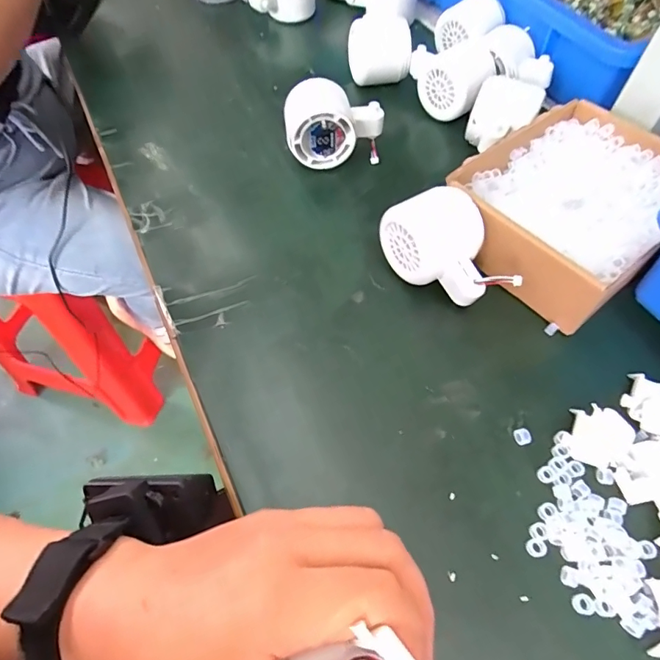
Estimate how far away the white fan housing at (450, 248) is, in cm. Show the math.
Edge pixels: (408, 198), (475, 301)
Physical size ≈ 8.7 cm
Size in pixels = √((475 - 408)² + (301 - 198)²) = 123 px
Focal length ≈ 460 px
Distance = focal length · physical size / size in pixels = 460 · 8.7 / 123 = 32.5 cm
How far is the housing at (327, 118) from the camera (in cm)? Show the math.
Edge pixels: (284, 122), (384, 122)
Physical size ≈ 8.9 cm
Size in pixels = 384 - 284 = 100 px
Distance = focal length · physical size / size in pixels = 460 · 8.9 / 100 = 40.9 cm
